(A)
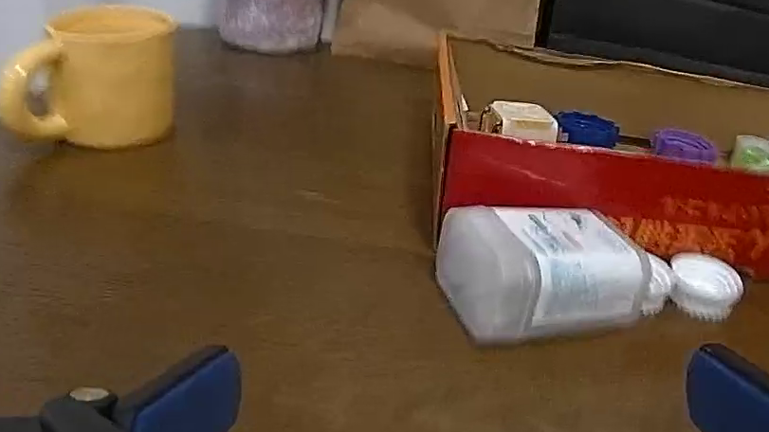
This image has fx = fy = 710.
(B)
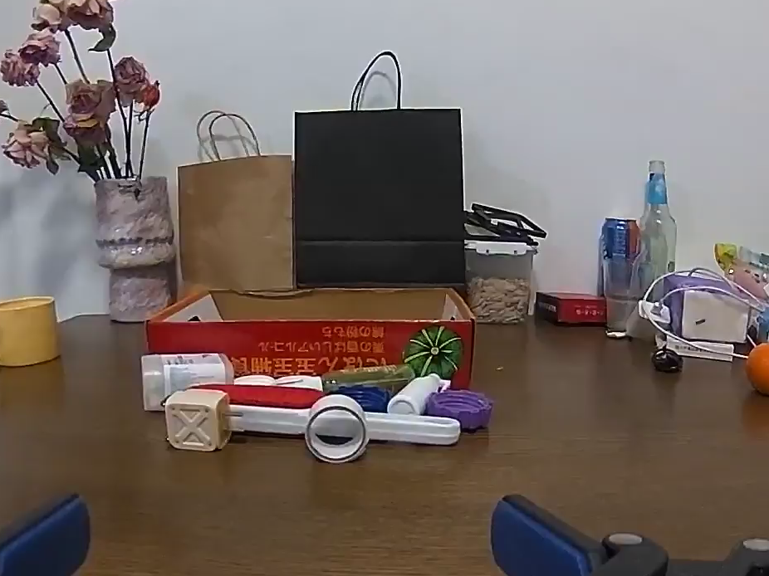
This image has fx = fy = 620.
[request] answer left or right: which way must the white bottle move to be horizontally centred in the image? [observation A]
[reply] Left.
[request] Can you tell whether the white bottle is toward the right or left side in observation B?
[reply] Left.
